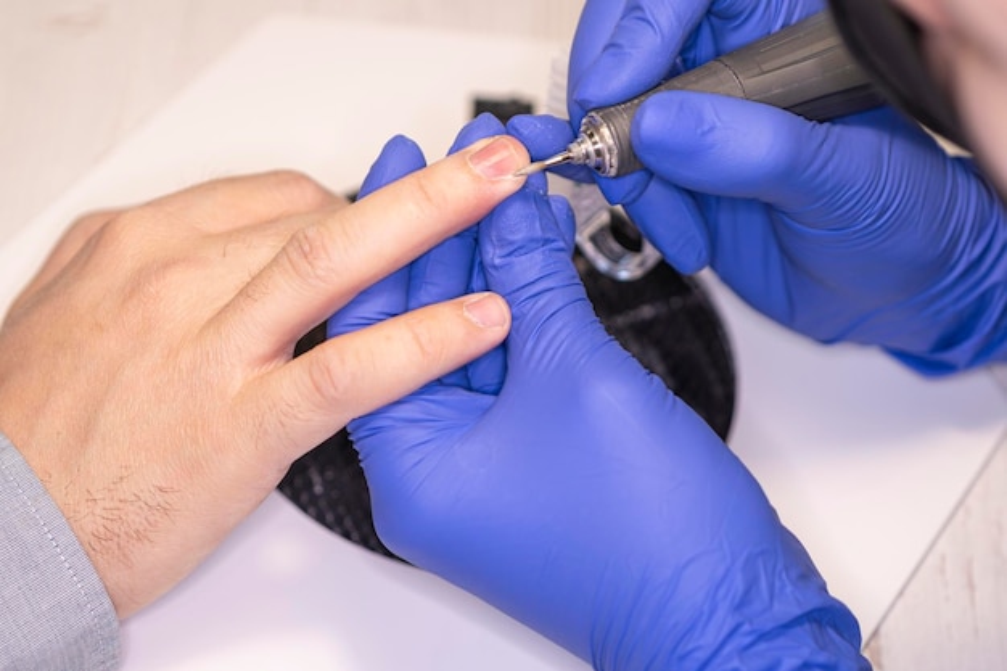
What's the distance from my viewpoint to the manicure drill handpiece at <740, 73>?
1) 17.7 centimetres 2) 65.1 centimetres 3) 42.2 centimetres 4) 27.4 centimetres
3

